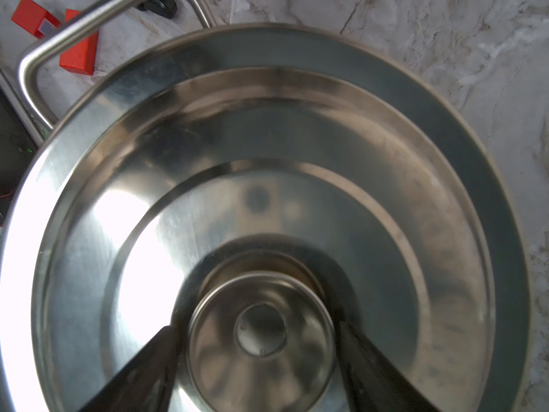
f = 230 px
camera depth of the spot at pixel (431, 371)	11.8cm
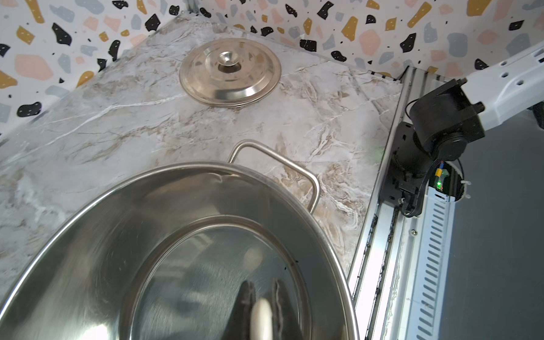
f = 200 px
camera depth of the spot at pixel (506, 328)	30.3cm
